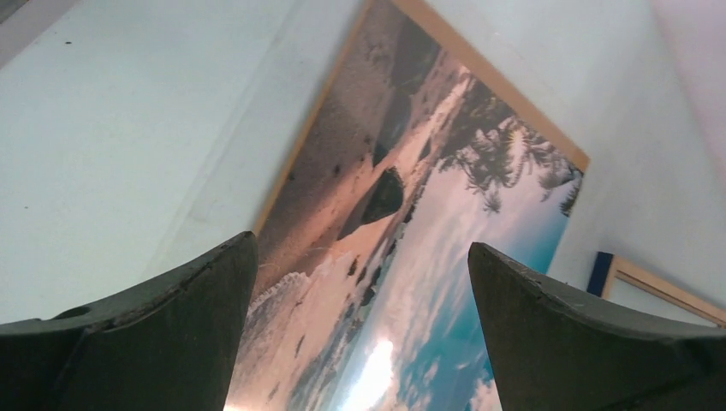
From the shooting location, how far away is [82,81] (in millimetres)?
195

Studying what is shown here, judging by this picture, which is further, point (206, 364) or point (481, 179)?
point (481, 179)

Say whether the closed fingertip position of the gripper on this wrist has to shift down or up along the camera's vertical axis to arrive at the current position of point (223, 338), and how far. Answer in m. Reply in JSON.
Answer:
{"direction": "down", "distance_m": 0.024}

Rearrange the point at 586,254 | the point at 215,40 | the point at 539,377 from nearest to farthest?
the point at 539,377 < the point at 215,40 < the point at 586,254

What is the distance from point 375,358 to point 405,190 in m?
0.14

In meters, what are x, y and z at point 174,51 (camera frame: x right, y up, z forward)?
(-0.111, 0.091, 0.213)

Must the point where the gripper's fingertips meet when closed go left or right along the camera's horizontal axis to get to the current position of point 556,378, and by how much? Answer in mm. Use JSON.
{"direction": "right", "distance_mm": 44}

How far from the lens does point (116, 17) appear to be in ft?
0.65

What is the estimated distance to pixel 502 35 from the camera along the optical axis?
33.1cm

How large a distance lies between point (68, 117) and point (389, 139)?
199 millimetres

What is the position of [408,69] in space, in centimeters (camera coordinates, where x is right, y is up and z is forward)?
(3.4, 10.7, 28.7)

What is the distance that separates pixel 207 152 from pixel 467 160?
0.21 m

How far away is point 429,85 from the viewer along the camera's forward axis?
29.8cm

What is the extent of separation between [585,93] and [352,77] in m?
0.28

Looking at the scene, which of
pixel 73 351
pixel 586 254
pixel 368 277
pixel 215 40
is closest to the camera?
pixel 73 351

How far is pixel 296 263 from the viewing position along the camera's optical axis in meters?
0.26

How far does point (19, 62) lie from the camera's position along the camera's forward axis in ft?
0.60

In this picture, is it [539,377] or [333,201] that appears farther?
[333,201]

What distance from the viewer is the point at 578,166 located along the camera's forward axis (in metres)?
0.40

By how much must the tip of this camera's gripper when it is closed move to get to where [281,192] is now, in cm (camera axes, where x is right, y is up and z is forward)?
(-5.5, 2.8, 10.1)

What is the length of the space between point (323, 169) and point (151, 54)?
0.405 ft

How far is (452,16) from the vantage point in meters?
0.30

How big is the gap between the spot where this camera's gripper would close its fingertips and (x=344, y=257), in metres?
0.13

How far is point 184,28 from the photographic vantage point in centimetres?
21.5

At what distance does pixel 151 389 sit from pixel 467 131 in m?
0.30

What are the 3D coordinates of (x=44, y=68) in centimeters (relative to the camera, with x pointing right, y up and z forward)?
(-16.5, 7.2, 18.8)

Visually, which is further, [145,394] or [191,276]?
[191,276]
